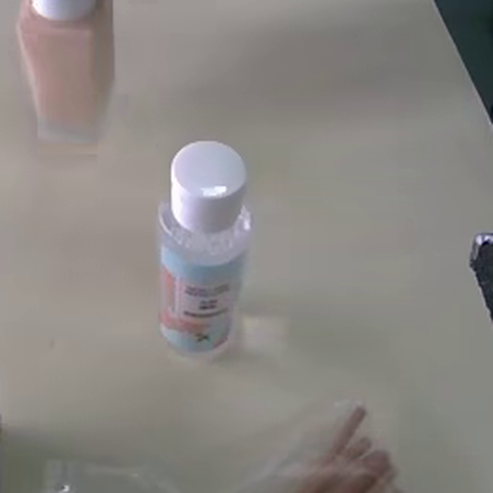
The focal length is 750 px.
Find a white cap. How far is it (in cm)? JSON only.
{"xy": [209, 185], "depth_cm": 22.0}
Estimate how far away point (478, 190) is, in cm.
33.7
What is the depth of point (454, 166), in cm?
34.6
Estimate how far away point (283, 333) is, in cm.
29.5
